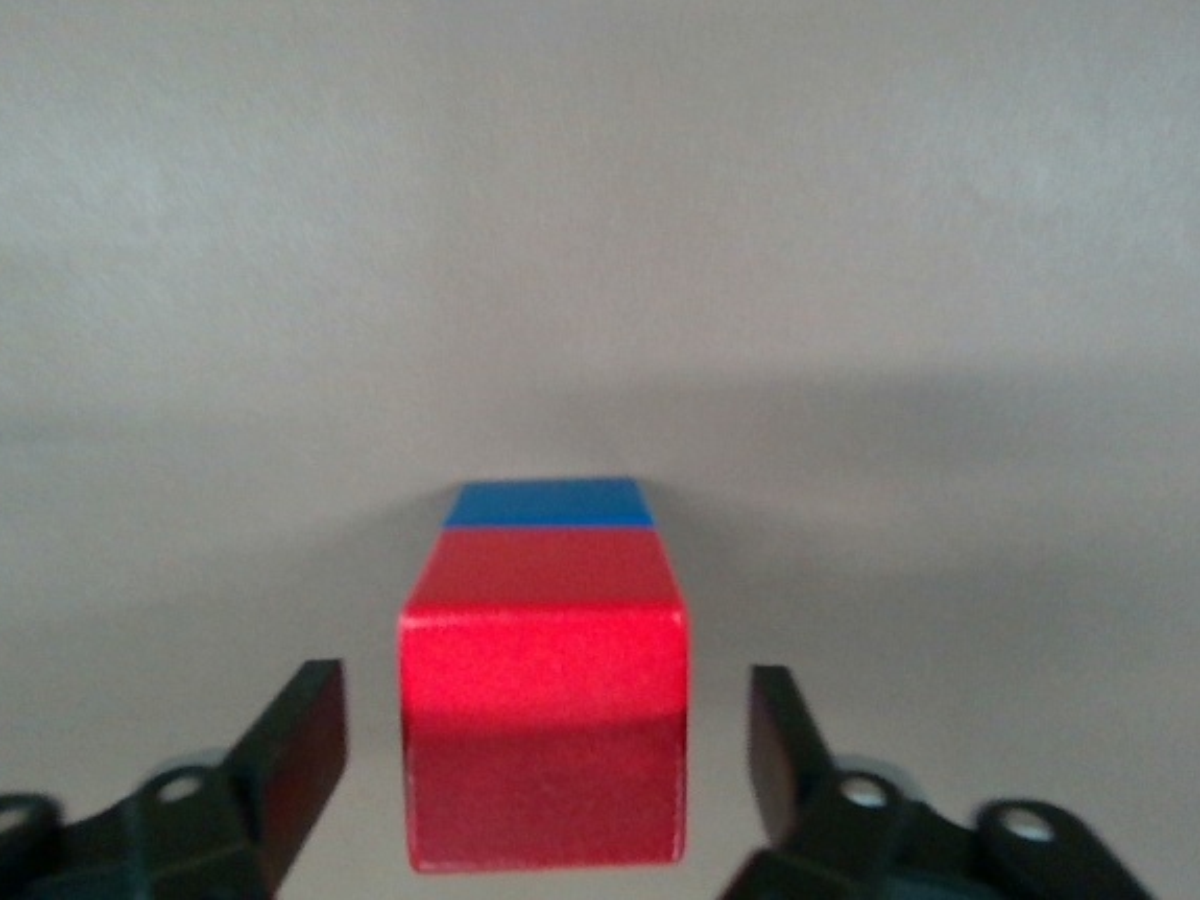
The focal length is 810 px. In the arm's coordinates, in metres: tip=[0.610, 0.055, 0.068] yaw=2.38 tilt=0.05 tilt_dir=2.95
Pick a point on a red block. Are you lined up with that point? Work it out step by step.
Red block: pixel (545, 721)
Where the gripper would land: (555, 696)
Error right in the picture ≈ 0.000 m
Error up in the picture ≈ 0.009 m, after correcting for the viewing angle (in raw pixels, the point is below the landing spot)
Picture right, in the arm's axes = (cos(yaw), sin(yaw)) = (cos(2.38), sin(2.38)) = (-0.724, 0.690)
Picture up, in the arm's axes = (-sin(yaw), cos(yaw)) = (-0.690, -0.724)
Move = error right × picture right + error up × picture up = 0.000 × (-0.724, 0.690) + 0.009 × (-0.690, -0.724) = (-0.006, -0.007) m
New position = tip + move = (0.610, 0.055) + (-0.006, -0.007) = (0.604, 0.048) m
Length of the move = √((-0.006)² + (-0.007)²) = 0.009 m
Lined up (within 0.02 m)? 0.009 < 0.02, so yes
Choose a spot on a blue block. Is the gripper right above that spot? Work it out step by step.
Blue block: pixel (549, 504)
Where the gripper would land: (555, 696)
Error right in the picture ≈ -0.001 m
Error up in the picture ≈ 0.031 m
Picture right, in the arm's axes = (cos(yaw), sin(yaw)) = (cos(2.38), sin(2.38)) = (-0.724, 0.690)
Picture up, in the arm's axes = (-sin(yaw), cos(yaw)) = (-0.690, -0.724)
Move = error right × picture right + error up × picture up = -0.001 × (-0.724, 0.690) + 0.031 × (-0.690, -0.724) = (-0.021, -0.023) m
New position = tip + move = (0.610, 0.055) + (-0.021, -0.023) = (0.589, 0.032) m
Length of the move = √((-0.021)² + (-0.023)²) = 0.031 m
Lined up (within 0.02 m)? 0.031 ≥ 0.02, so no
